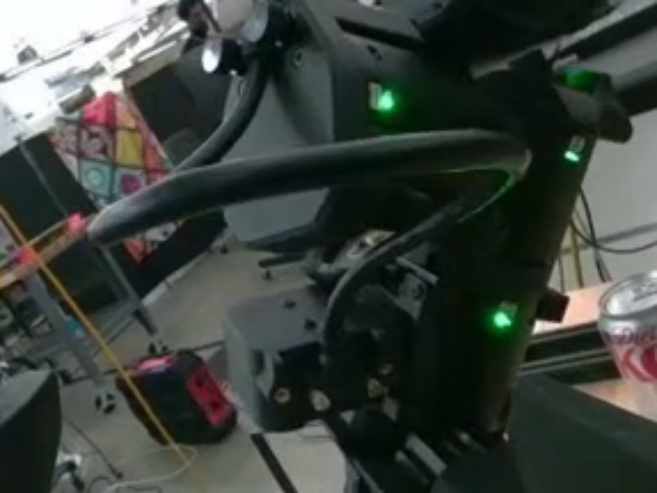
Estimate how far the point at (548, 88) lies from the point at (51, 198) in the physical scene. Round it. Answer in a sentence. -> They're about 15 ft apart.
Depth of the point at (49, 60) from the viewer? Round it. Answer in a sentence. -> It's 15 ft away.
In this picture, how far from the camera is the point at (14, 106)? Round it. Answer in a sentence. -> The point at (14, 106) sits about 15 ft away.
